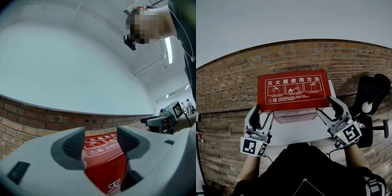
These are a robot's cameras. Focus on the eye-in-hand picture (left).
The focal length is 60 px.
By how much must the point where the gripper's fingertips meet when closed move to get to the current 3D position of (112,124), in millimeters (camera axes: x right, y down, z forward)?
(160, 270, 538)

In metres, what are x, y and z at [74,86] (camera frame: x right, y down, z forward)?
(-0.180, -0.087, 0.415)

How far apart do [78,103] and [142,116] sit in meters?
1.767

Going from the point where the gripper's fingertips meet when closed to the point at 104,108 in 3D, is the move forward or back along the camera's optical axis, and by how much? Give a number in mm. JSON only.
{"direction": "forward", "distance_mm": 385}

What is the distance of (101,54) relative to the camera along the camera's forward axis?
900mm

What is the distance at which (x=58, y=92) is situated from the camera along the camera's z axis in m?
0.336

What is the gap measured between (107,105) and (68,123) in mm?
372

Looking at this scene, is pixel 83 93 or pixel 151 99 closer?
pixel 83 93

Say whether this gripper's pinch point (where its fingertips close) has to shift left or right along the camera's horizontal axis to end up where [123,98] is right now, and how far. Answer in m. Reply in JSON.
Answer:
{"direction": "right", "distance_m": 0.345}

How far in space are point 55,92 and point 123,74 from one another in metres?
1.268

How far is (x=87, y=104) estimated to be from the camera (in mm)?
423

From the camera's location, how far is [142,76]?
222.0 centimetres

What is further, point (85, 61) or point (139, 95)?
point (139, 95)

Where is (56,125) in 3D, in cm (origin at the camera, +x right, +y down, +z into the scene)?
(-31.5, 20.3, 35.9)

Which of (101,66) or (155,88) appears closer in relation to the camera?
(101,66)

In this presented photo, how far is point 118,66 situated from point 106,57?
355 mm

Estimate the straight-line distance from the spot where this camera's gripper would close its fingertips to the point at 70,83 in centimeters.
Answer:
40.5

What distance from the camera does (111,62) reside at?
100.1 cm

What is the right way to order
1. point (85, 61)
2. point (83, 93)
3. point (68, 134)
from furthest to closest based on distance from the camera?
point (85, 61) > point (83, 93) > point (68, 134)

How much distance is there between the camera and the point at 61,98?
0.337 meters

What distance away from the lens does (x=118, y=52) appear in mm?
1418

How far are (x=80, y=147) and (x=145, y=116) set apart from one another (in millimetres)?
2129

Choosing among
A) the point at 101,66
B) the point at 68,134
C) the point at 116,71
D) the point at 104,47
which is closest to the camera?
the point at 68,134

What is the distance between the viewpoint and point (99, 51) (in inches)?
35.65

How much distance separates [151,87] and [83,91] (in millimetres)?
3830

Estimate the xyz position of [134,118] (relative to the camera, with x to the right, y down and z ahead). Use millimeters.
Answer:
(756, 418, 1022)

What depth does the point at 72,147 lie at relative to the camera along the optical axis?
0.061 m
